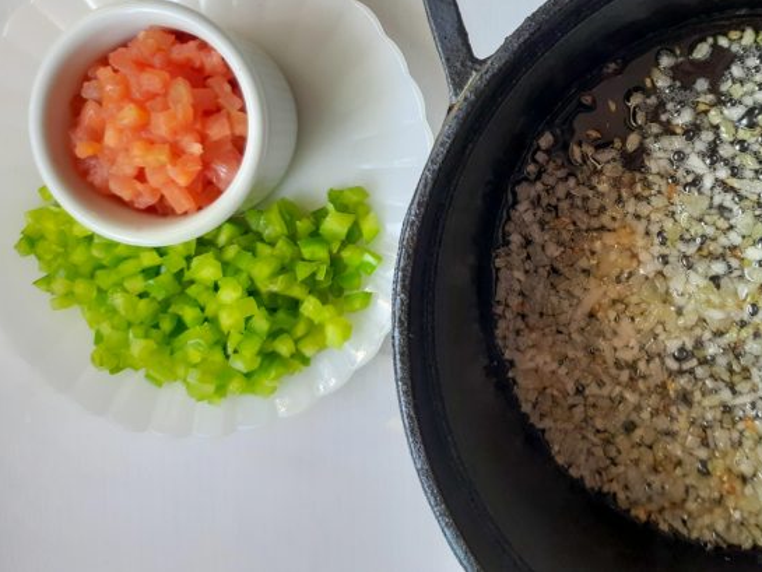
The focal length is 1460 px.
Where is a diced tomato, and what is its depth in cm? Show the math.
Position in the image: (160, 123)
Endpoints: (150, 28), (171, 213)
Size in the image = sqrt((171 - 150)**2 + (213 - 28)**2) = 186 px
True size ~ 6.8 cm
Distance from the camera = focal length * true size / size in the image = 1460 * 6.8 / 186 = 53.4 cm
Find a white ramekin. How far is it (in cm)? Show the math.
Position in the image: (104, 41)
Endpoints: (31, 108), (294, 139)
Size in the image = sqrt((294 - 31)**2 + (139 - 108)**2) = 265 px
True size ~ 9.7 cm
Distance from the camera = focal length * true size / size in the image = 1460 * 9.7 / 265 = 53.4 cm
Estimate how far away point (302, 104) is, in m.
0.58
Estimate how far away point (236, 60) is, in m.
0.53
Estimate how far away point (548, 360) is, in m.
0.58
